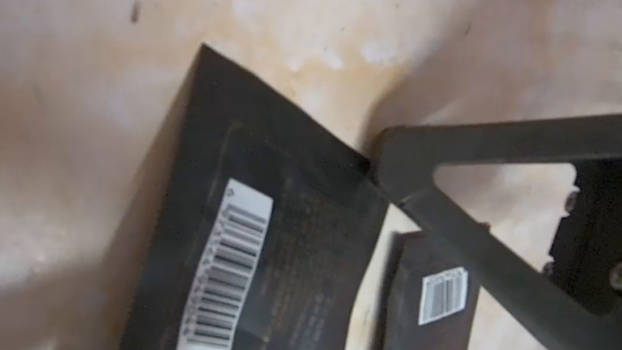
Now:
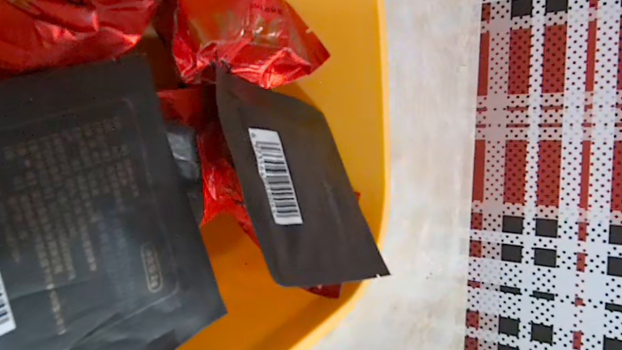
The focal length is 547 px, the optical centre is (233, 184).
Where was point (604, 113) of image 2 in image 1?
out of view
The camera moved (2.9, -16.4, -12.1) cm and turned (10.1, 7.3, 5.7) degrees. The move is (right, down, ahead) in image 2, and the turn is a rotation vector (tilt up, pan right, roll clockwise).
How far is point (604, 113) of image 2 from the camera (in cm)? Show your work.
Same point in image 1: out of view, so can't triangulate
Depth by eye: about 55.8 cm
